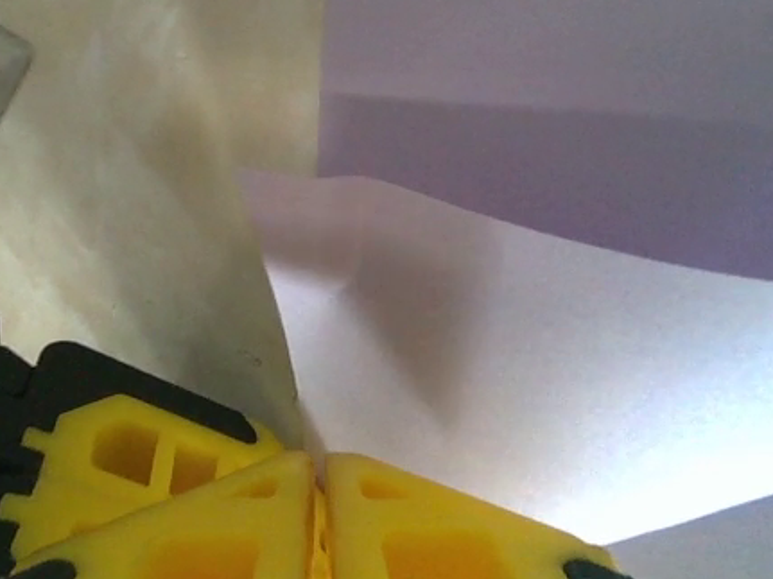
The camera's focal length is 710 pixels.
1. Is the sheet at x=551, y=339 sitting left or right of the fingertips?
Should be right.
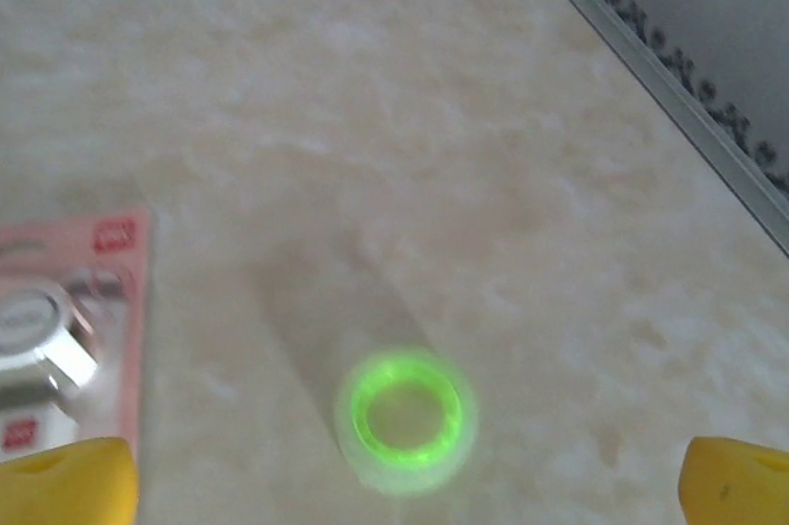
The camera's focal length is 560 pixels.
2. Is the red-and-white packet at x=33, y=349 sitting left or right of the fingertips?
Should be left.
